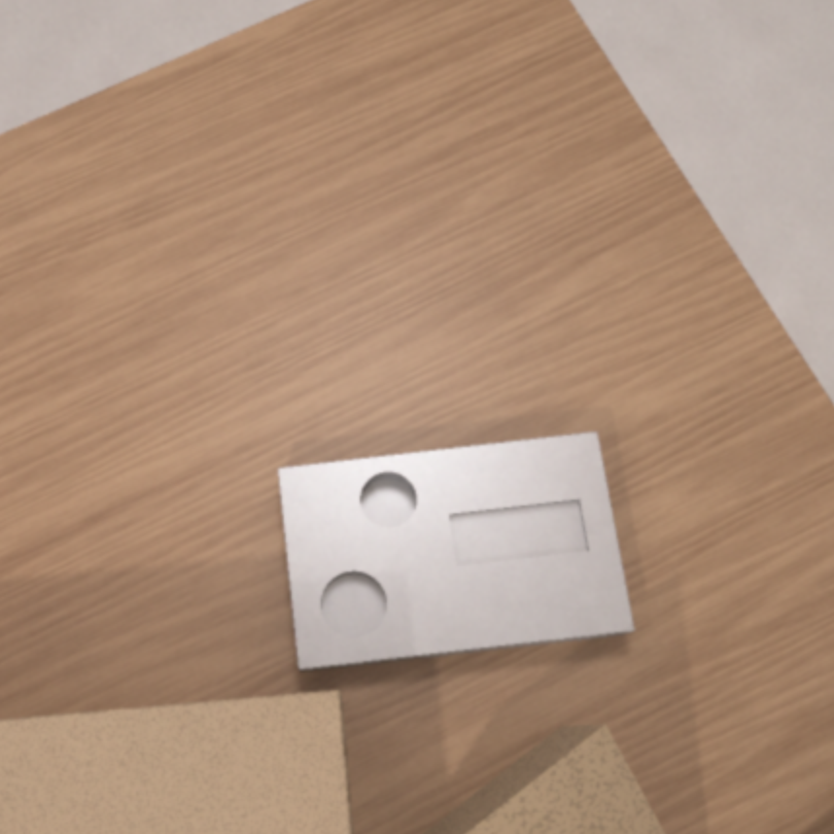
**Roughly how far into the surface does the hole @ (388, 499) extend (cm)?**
roughly 1.7 cm

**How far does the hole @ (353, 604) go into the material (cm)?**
roughly 1.1 cm

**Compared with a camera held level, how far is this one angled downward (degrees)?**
roughly 73 deg

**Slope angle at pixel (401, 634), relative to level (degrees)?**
roughly 0 deg

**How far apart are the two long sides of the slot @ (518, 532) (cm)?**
roughly 2.8 cm

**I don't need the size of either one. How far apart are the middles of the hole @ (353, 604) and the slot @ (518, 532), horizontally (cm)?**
roughly 9.6 cm

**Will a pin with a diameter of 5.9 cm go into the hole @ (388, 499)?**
no

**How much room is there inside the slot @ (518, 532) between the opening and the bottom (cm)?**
roughly 0.5 cm

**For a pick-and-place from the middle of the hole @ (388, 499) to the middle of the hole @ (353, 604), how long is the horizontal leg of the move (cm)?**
roughly 5.9 cm

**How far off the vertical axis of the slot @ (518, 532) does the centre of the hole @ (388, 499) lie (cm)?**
roughly 7.1 cm

